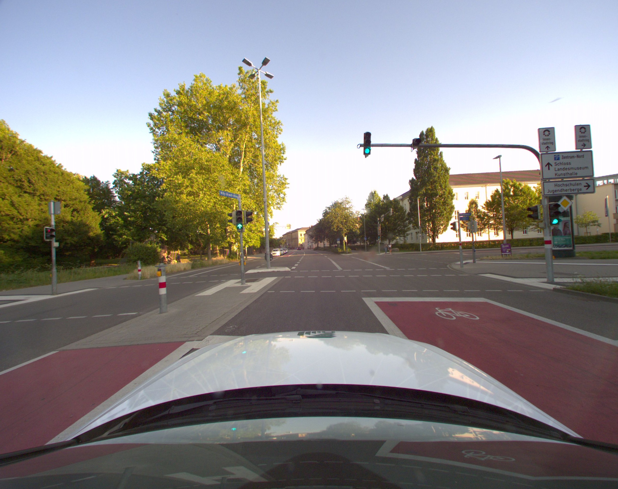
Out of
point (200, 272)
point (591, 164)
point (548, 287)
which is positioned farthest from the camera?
point (200, 272)

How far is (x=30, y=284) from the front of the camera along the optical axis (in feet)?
46.3

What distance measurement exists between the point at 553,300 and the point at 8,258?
1618 inches

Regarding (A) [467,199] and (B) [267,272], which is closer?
(B) [267,272]

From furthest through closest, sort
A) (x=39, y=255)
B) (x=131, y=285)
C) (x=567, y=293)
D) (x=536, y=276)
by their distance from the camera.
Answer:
(x=39, y=255) > (x=131, y=285) > (x=536, y=276) > (x=567, y=293)

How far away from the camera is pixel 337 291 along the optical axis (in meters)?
7.89

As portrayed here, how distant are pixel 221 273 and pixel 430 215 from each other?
1377 inches

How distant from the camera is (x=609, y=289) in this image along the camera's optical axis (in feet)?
21.6

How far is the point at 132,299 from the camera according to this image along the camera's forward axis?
8259 millimetres

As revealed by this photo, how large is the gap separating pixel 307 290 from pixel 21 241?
35666mm

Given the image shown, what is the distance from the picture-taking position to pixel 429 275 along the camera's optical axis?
11.7 metres

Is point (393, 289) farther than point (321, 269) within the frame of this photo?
No

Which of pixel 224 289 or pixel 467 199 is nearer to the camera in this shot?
pixel 224 289

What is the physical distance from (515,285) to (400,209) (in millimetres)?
37944

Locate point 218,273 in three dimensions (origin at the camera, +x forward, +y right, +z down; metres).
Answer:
(16.50, -6.81, 2.16)

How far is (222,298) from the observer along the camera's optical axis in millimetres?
7406

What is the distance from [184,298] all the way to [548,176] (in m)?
14.0

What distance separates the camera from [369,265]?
60.3 ft

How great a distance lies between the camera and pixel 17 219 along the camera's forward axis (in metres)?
25.1

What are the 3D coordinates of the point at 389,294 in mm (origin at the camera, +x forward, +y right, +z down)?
(7299, 2405, 1580)

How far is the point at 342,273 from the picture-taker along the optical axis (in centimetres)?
1332

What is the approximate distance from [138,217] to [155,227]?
11.3ft

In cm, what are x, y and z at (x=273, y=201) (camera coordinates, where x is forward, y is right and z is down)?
(3813, -656, -672)
